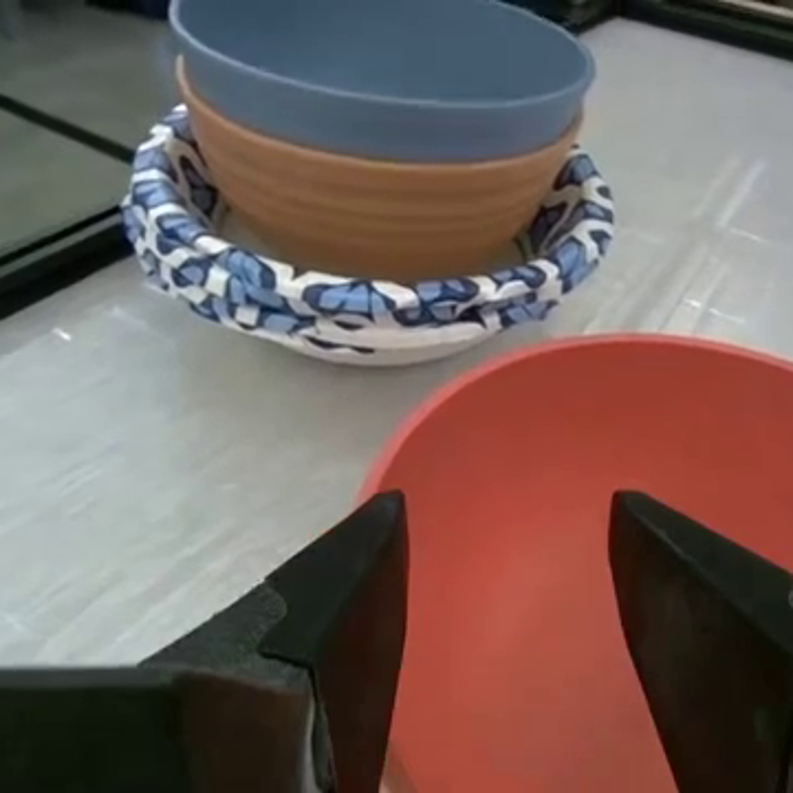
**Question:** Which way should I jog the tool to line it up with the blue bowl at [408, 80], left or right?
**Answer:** left

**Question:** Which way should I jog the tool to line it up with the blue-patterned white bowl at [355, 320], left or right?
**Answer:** left

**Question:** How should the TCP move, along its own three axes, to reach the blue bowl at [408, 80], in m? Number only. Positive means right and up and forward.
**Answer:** [-0.026, 0.080, 0.255]

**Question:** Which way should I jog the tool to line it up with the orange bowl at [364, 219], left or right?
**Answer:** left

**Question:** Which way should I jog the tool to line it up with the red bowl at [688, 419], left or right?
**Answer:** right

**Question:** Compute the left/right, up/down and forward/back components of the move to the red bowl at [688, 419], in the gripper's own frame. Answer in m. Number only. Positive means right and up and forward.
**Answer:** [0.062, -0.023, 0.099]

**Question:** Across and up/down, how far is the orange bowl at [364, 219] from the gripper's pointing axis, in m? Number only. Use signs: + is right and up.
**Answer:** [-0.036, 0.030]

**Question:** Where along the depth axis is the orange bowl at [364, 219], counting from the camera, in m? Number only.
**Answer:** 0.236

